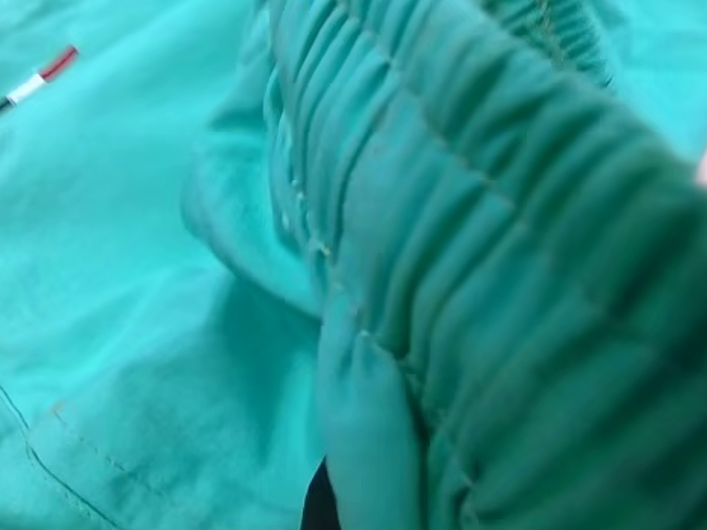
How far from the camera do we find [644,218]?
0.225 ft

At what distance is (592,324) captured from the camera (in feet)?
0.226

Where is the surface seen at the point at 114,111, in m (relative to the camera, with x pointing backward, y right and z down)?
(-0.139, -0.054, -0.035)

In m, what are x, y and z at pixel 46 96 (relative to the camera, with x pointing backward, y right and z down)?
(-0.147, -0.073, -0.040)

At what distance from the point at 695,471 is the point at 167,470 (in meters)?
0.076

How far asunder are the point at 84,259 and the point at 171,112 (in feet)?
0.125

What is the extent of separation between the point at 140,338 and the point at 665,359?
0.284ft

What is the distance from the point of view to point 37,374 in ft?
0.375

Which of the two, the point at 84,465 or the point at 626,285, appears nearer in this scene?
the point at 626,285

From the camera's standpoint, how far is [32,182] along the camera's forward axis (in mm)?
135

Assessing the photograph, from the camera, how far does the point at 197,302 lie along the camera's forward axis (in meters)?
0.109

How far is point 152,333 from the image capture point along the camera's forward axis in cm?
11.0

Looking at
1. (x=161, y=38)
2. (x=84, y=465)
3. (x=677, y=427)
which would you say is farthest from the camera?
(x=161, y=38)

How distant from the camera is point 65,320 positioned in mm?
118

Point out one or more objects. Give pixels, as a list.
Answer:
- gathered waistband [503,317]

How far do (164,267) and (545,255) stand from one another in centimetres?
7.8

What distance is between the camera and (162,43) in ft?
0.468

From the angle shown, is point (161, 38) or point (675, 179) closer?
point (675, 179)
